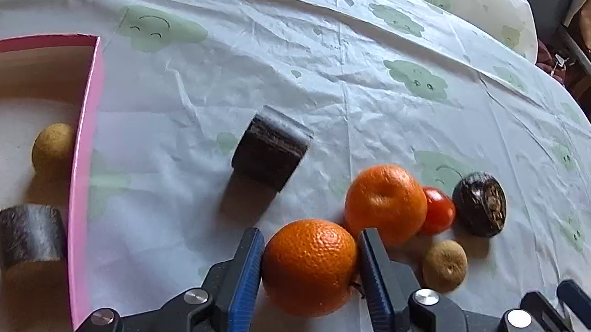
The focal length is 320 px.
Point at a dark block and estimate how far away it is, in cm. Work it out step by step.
Position in the image: (272, 155)
Endpoints: (243, 134), (298, 164)
Apparent size = √((298 - 243)² + (164 - 134)²) = 63 px
Actual size ≈ 2.7 cm
Depth = focal length × actual size / apparent size = 320 × 2.7 / 63 = 13.7 cm
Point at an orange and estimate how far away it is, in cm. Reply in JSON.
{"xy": [310, 267], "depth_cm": 10.0}
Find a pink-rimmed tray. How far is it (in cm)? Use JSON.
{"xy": [82, 205], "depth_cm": 10.4}
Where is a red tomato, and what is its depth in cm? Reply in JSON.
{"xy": [439, 211], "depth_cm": 16.0}
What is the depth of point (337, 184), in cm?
17.3
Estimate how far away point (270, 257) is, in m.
0.106
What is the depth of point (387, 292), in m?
0.080
